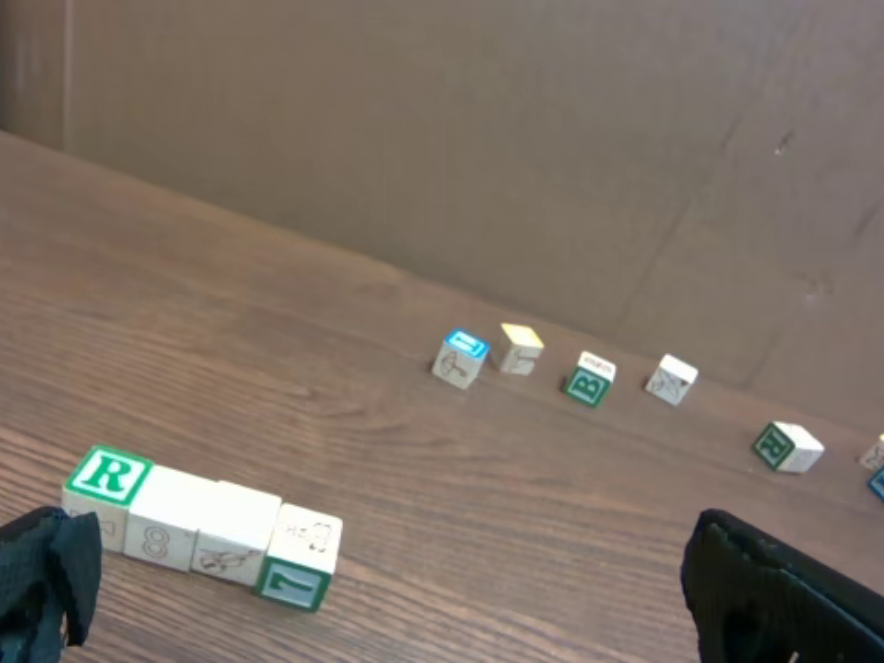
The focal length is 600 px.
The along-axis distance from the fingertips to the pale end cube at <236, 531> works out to 12.2 cm.
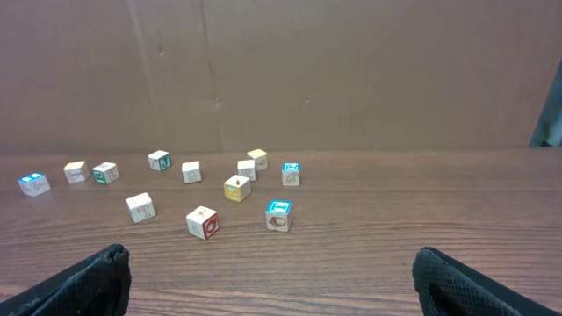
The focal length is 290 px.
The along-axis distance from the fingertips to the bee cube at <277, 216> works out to 24.5 cm.
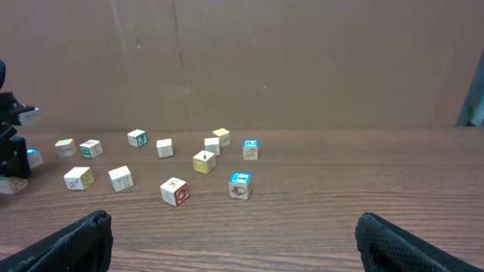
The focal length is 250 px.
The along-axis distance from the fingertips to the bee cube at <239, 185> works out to 24.5 cm.
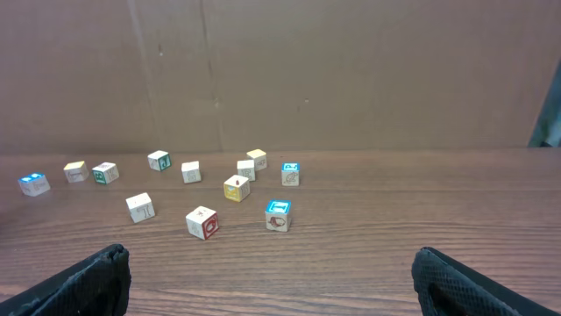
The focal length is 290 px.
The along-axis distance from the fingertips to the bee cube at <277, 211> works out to 24.7 cm.
